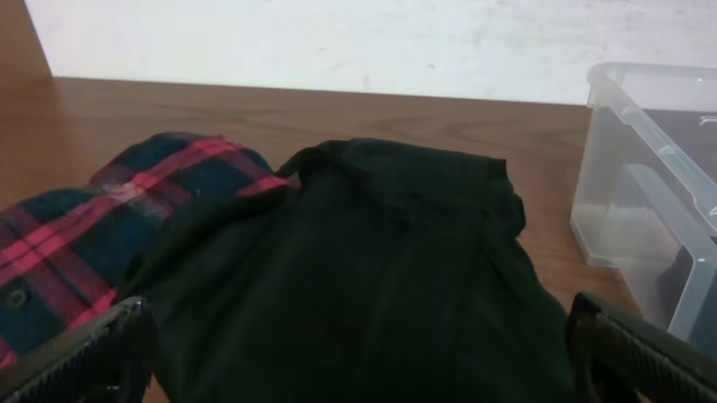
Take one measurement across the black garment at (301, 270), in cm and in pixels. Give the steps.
Actual size ≈ 25.5 cm
Edge pixels: (130, 270), (533, 270)
Apparent size = 533 - 130 = 403 px
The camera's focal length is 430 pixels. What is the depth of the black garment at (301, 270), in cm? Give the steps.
Distance = focal length * actual size / apparent size = 430 * 25.5 / 403 = 27.2 cm
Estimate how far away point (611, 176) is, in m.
0.318
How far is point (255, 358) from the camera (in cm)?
22.1
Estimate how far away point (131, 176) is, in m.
0.335
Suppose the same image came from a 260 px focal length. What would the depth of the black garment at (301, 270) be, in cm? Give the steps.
Distance = focal length * actual size / apparent size = 260 * 25.5 / 403 = 16.5 cm
